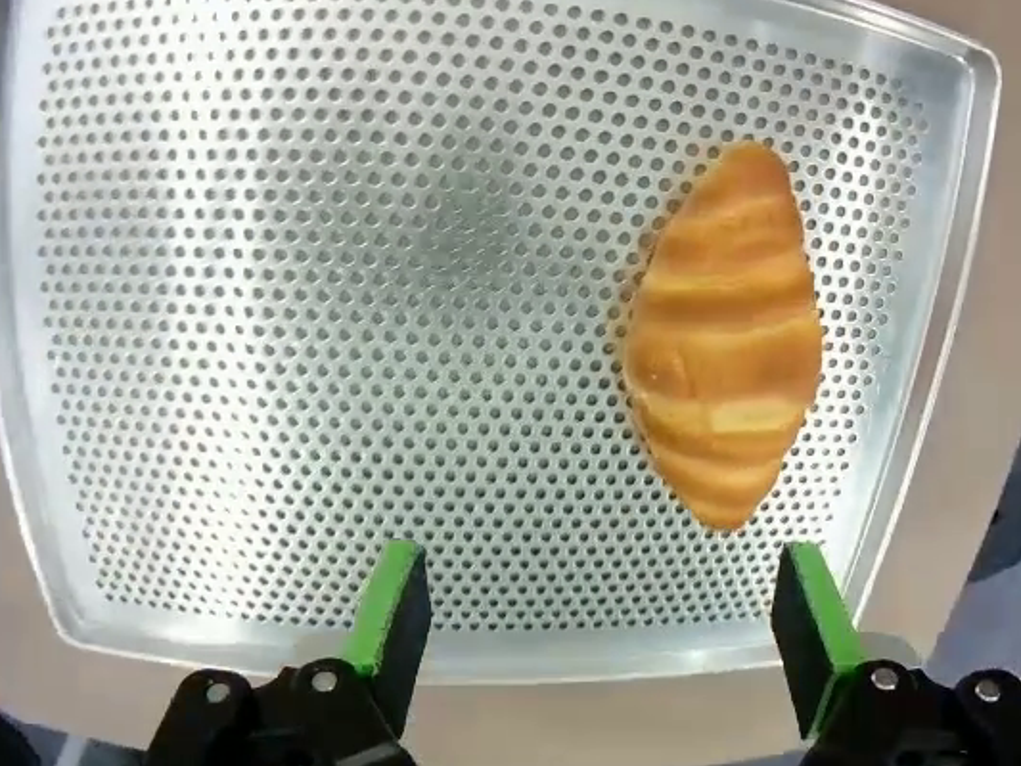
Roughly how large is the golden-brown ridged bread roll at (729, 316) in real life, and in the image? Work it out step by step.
True span ≈ 13.6 cm
Edges: (695, 514), (760, 147)
Apparent span = sqrt((760 - 695)^2 + (514 - 147)^2) = 373 px
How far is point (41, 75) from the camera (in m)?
0.18
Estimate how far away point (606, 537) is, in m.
0.29
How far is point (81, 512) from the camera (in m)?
0.24
